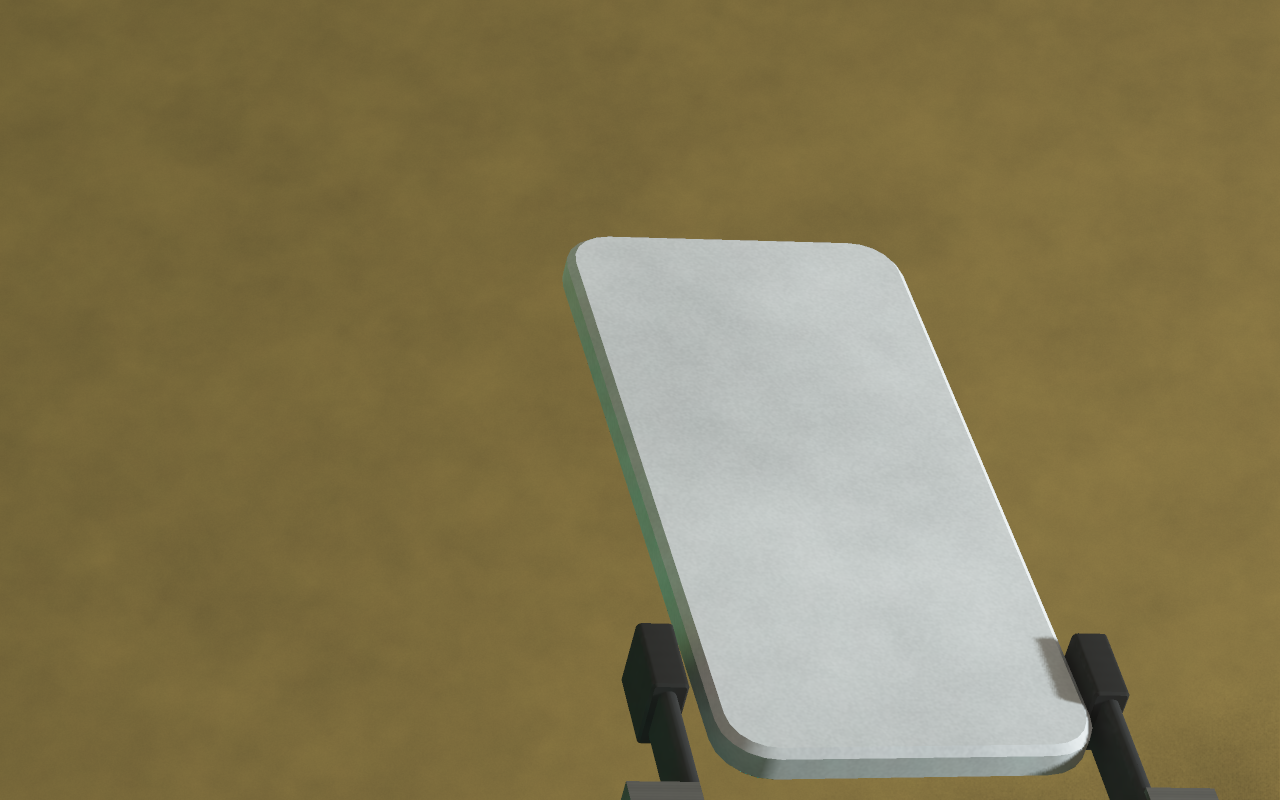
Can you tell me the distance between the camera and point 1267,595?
2034 millimetres

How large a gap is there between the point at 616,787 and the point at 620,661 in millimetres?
76

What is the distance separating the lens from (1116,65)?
89.18 inches

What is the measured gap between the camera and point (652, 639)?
27.98 inches

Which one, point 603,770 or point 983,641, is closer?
point 983,641

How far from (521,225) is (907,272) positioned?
0.715 feet

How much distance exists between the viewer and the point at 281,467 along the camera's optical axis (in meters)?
2.096

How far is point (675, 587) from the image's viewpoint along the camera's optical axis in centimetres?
73.0

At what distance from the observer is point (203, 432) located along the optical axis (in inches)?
83.15

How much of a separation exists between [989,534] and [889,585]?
0.029m

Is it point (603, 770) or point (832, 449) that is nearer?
point (832, 449)

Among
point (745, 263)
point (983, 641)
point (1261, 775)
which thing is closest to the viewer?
point (983, 641)

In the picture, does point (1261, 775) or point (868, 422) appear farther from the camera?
point (1261, 775)

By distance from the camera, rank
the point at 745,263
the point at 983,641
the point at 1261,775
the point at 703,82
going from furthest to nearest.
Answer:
1. the point at 703,82
2. the point at 1261,775
3. the point at 745,263
4. the point at 983,641

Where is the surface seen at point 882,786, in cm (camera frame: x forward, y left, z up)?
(196.6, -12.2, -19.4)

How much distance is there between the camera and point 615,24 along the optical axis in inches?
90.24

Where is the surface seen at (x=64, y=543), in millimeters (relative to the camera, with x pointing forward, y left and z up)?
(2068, 304, -76)

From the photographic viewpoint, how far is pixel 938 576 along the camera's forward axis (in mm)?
746

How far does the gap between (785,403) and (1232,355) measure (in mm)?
1386

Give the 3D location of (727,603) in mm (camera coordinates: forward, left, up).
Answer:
(728, -16, -38)

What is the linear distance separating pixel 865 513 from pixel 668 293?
0.234 feet

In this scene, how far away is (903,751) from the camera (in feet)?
2.320
